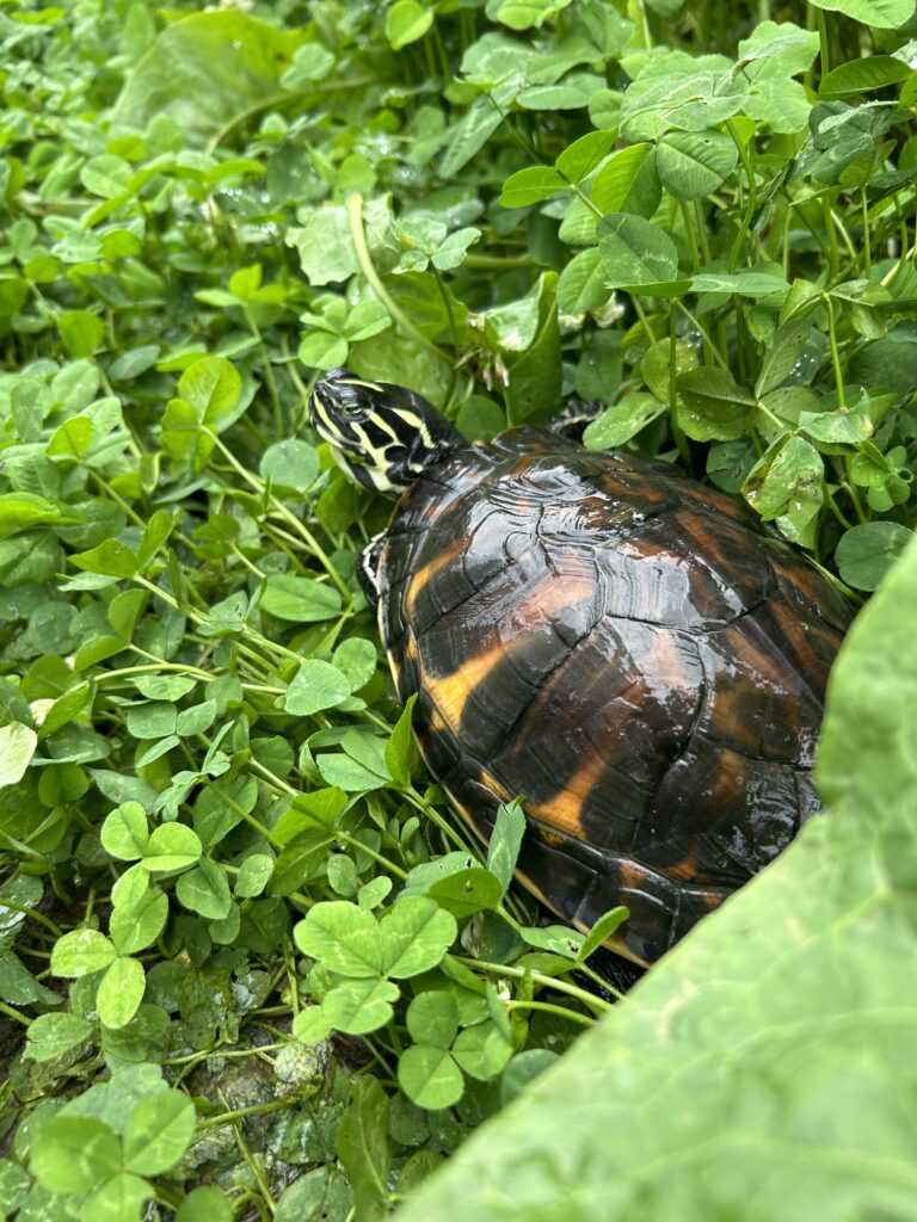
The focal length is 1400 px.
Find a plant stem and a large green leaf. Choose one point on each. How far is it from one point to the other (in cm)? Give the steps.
Plant stem: pixel (377, 283), depth ≈ 50.1 cm
Large green leaf: pixel (207, 71), depth ≈ 62.1 cm
Offset across the image ≈ 14.8 cm
Depth offset = 62.1 - 50.1 = 12.0 cm
Distance = √(offset across the image² + depth offset²) = √(14.8² + 12.0²) = 19.1 cm
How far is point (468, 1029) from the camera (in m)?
0.355
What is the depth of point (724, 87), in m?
0.401
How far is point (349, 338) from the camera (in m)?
0.495
